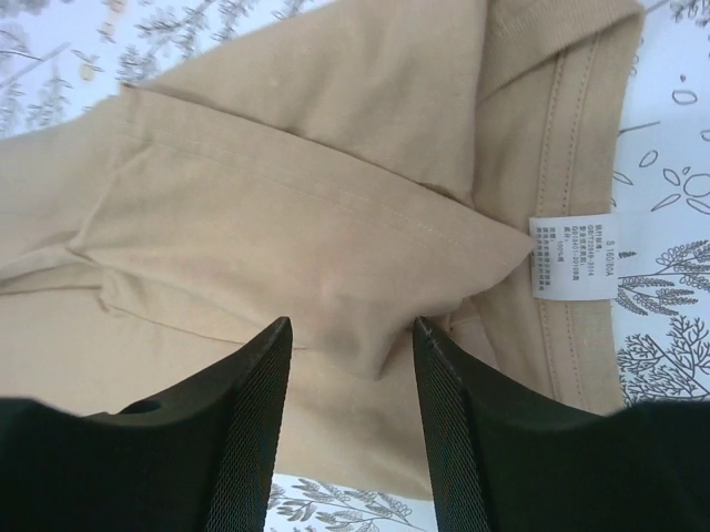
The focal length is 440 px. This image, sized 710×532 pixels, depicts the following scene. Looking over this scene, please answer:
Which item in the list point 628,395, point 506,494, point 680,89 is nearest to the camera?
point 506,494

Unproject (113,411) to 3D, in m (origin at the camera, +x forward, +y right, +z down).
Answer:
(0.297, -0.166, 0.097)

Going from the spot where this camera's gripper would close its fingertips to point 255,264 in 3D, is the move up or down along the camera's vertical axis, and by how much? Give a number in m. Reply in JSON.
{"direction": "up", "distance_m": 0.022}

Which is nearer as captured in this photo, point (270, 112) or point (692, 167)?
point (692, 167)

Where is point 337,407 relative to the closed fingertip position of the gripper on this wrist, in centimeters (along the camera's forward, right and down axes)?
(7.4, -0.8, 5.1)

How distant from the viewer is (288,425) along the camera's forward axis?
9.35 inches

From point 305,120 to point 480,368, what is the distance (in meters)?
0.140

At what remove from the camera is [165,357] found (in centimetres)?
26.3

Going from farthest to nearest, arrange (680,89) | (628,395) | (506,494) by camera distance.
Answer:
(628,395)
(680,89)
(506,494)

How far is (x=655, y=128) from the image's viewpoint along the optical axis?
14.5 centimetres

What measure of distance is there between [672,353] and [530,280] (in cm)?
5.6

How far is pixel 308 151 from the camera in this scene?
0.195 m

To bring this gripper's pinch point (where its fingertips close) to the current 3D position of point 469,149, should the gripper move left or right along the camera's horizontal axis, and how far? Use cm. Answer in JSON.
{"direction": "right", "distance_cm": 4.5}

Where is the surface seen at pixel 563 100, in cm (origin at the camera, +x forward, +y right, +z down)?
(15.3, 7.3, -6.0)

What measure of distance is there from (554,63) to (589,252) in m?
0.068

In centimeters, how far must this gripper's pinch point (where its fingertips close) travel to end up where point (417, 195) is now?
6.6

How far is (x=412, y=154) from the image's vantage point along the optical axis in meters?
0.181

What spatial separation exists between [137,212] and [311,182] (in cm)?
10.5

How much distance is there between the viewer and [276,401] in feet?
0.393

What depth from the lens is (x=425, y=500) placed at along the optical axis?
0.709 feet

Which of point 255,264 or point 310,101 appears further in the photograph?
point 255,264

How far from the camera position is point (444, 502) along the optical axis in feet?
0.323

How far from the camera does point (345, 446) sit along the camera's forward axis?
0.744 feet

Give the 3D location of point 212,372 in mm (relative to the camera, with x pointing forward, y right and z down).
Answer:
(96, -31, 22)

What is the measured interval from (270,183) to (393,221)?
6.3 cm

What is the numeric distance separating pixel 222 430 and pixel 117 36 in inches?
9.06

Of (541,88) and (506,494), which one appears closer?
(506,494)
